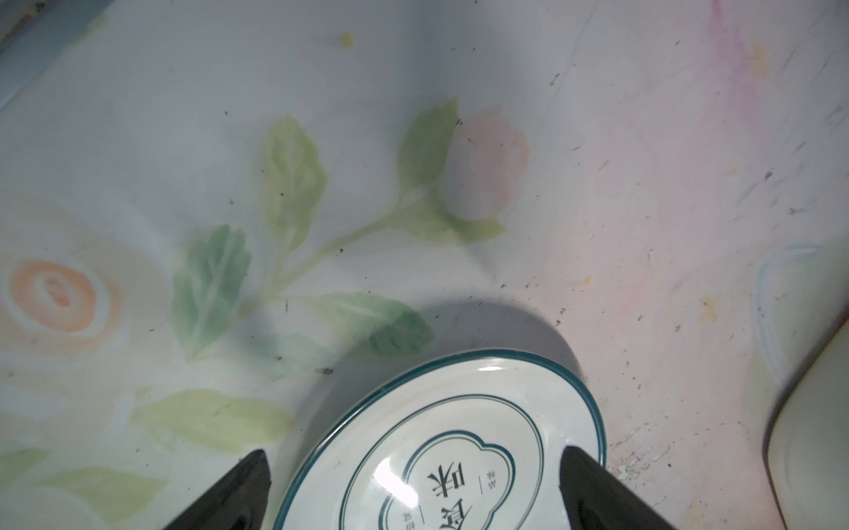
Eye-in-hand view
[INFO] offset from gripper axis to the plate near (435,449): right: 0.4 inches, down: 2.1 inches
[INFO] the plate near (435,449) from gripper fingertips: 2.7 inches
